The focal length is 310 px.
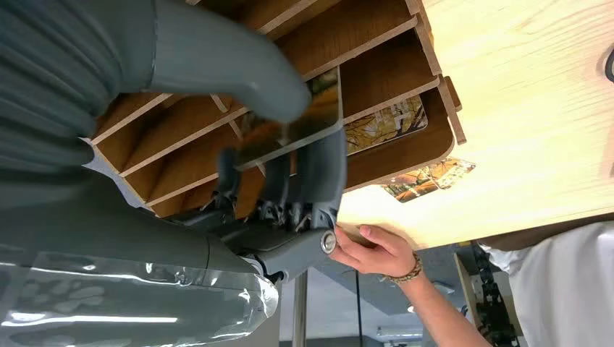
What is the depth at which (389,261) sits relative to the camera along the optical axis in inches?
16.94

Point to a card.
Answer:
(307, 119)

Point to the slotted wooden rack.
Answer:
[390, 72]

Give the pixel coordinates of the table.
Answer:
(528, 108)
